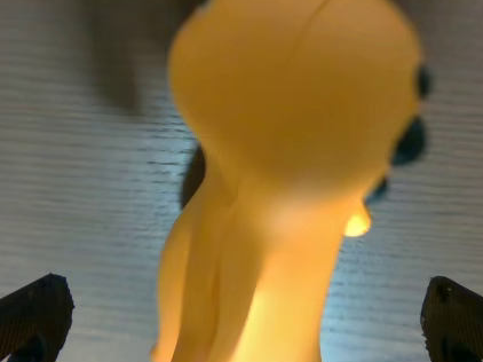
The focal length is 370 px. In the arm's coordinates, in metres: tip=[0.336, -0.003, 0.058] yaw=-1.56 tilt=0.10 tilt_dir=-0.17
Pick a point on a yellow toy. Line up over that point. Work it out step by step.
Yellow toy: at (295, 56)
Spot straight below the gripper: (238, 295)
Offset right in the image ~ 0.012 m
Offset up in the image ~ 0.059 m
Image right, in the arm's axes = (cos(yaw), sin(yaw)) = (cos(-1.56), sin(-1.56)) = (0.011, -1.000)
Image up, in the arm's axes = (-sin(yaw), cos(yaw)) = (1.000, 0.011)
Move = offset right * image right + offset up * image up = 0.012 * (0.011, -1.000) + 0.059 * (1.000, 0.011) = (0.059, -0.011) m
Target = tip + move = (0.336, -0.003) + (0.059, -0.011) = (0.395, -0.014) m
Distance to move = sqrt(0.059**2 + (-0.011)**2) = 0.060 m
Lined up already (within 0.02 m)? 0.060 >= 0.02, so no
